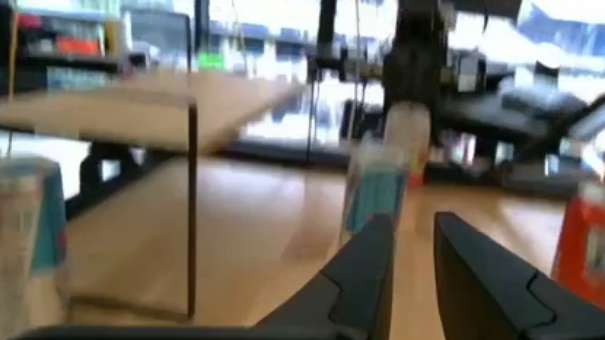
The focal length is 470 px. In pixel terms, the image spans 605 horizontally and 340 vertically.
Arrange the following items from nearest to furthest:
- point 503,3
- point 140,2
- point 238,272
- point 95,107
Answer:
point 95,107, point 238,272, point 503,3, point 140,2

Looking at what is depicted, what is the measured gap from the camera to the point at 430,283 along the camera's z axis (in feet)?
1.519

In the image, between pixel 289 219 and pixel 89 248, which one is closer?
pixel 89 248

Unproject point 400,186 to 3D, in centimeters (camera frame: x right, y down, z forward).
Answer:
(8.3, 1.3, 39.0)

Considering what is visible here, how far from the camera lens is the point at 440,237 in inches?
3.58

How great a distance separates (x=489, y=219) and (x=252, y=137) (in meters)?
0.438

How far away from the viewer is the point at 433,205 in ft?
2.154

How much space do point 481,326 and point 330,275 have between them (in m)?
0.025

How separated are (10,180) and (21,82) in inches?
100.84

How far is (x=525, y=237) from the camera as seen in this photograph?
1.876ft

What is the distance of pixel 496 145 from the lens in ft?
3.102

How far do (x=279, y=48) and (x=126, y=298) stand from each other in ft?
10.065

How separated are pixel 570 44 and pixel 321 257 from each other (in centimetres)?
333.0

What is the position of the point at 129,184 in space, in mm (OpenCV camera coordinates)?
(-230, 19, 674)

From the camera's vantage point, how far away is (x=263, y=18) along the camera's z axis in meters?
3.291

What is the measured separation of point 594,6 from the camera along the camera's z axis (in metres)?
2.973

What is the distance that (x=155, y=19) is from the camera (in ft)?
11.017

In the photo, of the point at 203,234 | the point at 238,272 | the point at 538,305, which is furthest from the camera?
the point at 203,234

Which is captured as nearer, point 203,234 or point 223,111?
point 223,111

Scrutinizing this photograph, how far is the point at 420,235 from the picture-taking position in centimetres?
56.4

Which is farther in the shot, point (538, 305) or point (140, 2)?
point (140, 2)

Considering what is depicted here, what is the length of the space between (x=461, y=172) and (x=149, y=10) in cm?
312.3

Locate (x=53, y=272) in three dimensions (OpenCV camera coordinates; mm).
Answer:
(-165, 68, 344)
